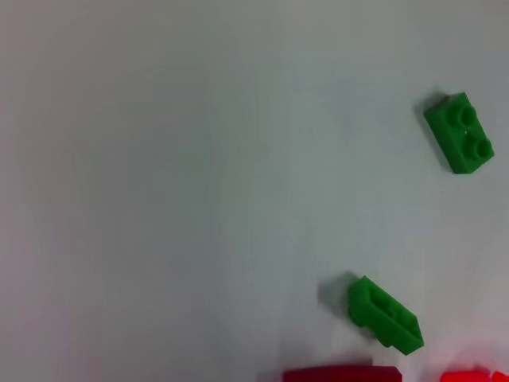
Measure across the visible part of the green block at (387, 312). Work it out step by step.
Actual size ≈ 1.6 cm
Edges: (373, 332), (397, 301)
Size in pixels = √((397 - 373)² + (332 - 301)²) = 39 px
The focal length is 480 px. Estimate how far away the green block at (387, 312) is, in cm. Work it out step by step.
Distance = focal length · actual size / size in pixels = 480 · 1.6 / 39 = 19.7 cm
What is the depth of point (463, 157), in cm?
20.0
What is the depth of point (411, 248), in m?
0.204
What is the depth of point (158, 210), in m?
0.169
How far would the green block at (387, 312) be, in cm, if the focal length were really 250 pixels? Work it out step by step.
Distance = focal length · actual size / size in pixels = 250 · 1.6 / 39 = 10.3 cm
